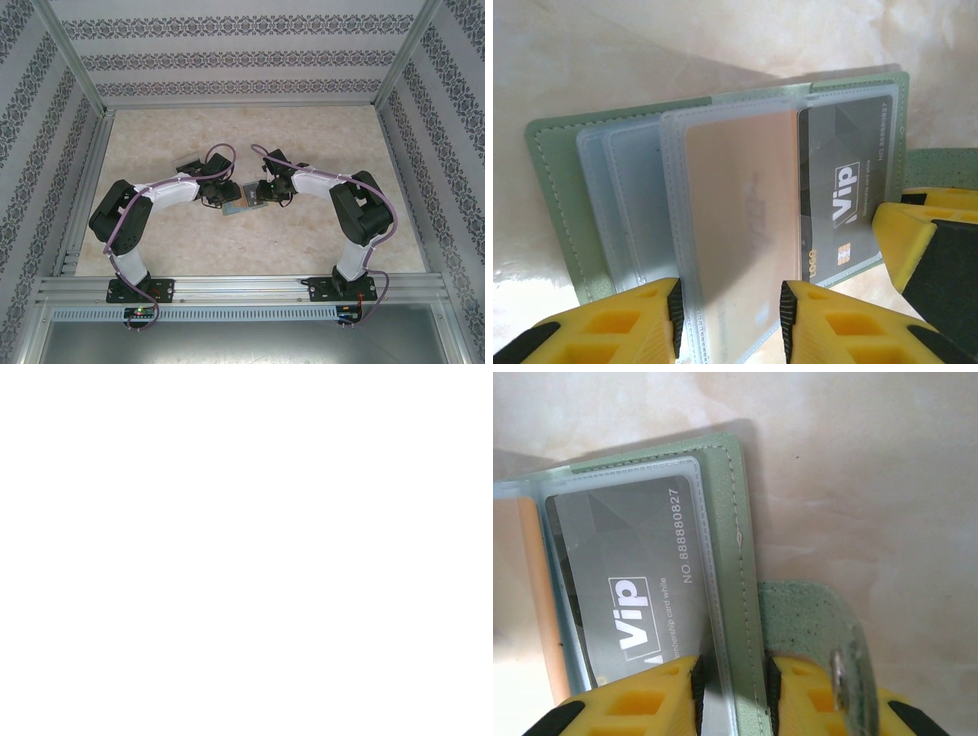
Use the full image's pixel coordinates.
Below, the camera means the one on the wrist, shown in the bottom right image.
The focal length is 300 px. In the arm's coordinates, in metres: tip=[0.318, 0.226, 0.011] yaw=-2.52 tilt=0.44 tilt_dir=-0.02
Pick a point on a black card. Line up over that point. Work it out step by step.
Black card: pixel (621, 569)
Where the gripper would land: (737, 669)
Gap right in the picture ≈ -0.037 m
Gap up in the picture ≈ 0.031 m
Picture right, in the arm's axes = (cos(yaw), sin(yaw)) = (cos(-2.52), sin(-2.52)) = (-0.813, -0.582)
Picture up, in the arm's axes = (-sin(yaw), cos(yaw)) = (0.582, -0.813)
Move = gap right * picture right + gap up * picture up = -0.037 * (-0.813, -0.582) + 0.031 * (0.582, -0.813) = (0.048, -0.004) m
Target = tip + move = (0.318, 0.226) + (0.048, -0.004) = (0.366, 0.222) m
Length of the move = sqrt(0.048^2 + (-0.004)^2) = 0.048 m
Lined up before moving (within 0.02 m)? 0.048 >= 0.02, so no
